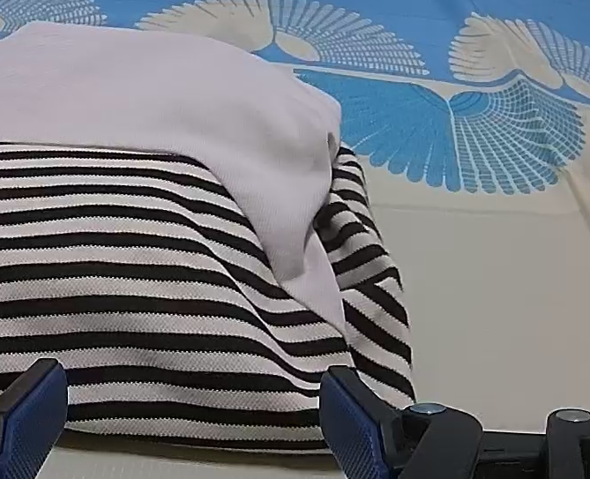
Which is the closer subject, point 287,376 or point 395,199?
point 287,376

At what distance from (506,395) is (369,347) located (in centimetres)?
8.1

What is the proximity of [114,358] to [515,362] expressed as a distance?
8.35 inches

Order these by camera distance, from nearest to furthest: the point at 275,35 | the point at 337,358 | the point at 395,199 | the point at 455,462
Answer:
the point at 455,462, the point at 337,358, the point at 395,199, the point at 275,35

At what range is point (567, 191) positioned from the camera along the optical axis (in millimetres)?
468

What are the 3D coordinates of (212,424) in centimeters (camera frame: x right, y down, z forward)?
(-3.4, 8.0, 27.6)

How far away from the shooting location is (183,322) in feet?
0.907

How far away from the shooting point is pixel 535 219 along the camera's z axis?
44.1 centimetres

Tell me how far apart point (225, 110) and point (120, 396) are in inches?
6.84

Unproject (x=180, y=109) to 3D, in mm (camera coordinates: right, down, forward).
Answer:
(-64, -73, 365)

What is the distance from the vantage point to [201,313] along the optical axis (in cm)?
28.0

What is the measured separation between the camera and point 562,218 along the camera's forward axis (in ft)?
1.463

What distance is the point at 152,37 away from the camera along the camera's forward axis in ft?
1.370

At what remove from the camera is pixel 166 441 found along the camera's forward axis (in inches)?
11.14

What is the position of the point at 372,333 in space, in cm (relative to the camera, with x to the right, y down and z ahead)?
(3.9, 4.6, 32.3)

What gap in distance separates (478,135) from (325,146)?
0.690ft

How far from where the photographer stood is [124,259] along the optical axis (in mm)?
283

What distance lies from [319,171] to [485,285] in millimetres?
124

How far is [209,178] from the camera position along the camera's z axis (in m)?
0.335

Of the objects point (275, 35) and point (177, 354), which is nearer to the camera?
point (177, 354)

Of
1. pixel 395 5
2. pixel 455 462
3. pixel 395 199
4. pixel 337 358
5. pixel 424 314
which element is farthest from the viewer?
pixel 395 5

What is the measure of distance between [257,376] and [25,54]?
26.5cm

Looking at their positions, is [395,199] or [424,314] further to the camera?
[395,199]
